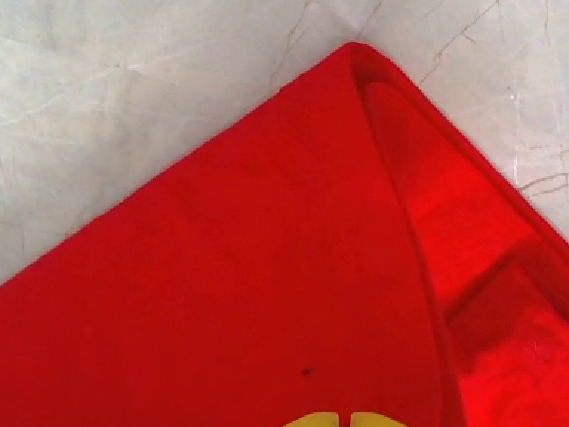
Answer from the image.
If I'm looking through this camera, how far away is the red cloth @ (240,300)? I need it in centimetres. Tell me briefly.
About 16.7 centimeters.

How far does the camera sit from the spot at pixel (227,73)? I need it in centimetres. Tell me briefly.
14.9 centimeters, roughly.

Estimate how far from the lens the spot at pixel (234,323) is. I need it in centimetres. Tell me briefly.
Maybe 17.0 centimeters.

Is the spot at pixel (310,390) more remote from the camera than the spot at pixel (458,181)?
yep

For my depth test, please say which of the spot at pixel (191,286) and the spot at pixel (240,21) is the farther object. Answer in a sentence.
That would be the spot at pixel (191,286).

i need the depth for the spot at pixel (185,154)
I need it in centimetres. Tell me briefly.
Roughly 16.1 centimeters.

